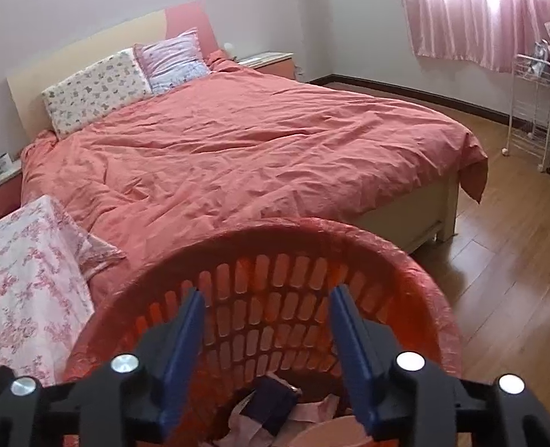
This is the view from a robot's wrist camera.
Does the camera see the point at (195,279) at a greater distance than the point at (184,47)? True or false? False
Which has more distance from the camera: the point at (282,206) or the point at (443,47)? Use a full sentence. Between the point at (443,47) and the point at (282,206), the greater distance from the camera belongs to the point at (443,47).
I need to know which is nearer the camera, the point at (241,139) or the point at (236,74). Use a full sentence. Between the point at (241,139) and the point at (236,74), the one that comes first in depth is the point at (241,139).
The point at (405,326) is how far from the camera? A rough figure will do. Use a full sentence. From the lens, the point at (405,326) is about 24 centimetres away.
